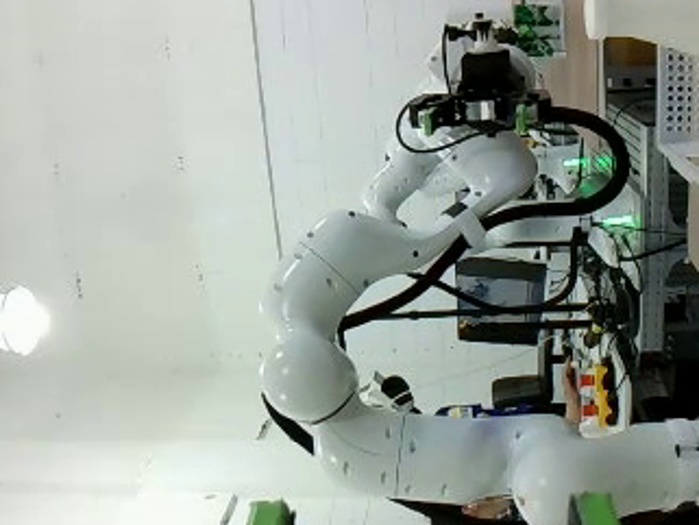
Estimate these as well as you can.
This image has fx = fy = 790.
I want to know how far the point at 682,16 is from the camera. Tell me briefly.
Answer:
About 71 cm.
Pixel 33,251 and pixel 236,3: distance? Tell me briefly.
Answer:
approx 194 cm
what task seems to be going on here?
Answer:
Unclear, no object is visibly being handled.
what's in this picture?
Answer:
A sideways view of a glossy white robot arm with a black cable hose along it, in front of a cluttered workbench with a monitor and green lights, next to a plain pale surface with a bright lamp.
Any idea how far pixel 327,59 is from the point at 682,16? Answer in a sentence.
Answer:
That's roughly 376 cm.
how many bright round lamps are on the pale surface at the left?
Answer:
There is one bright lamp there.
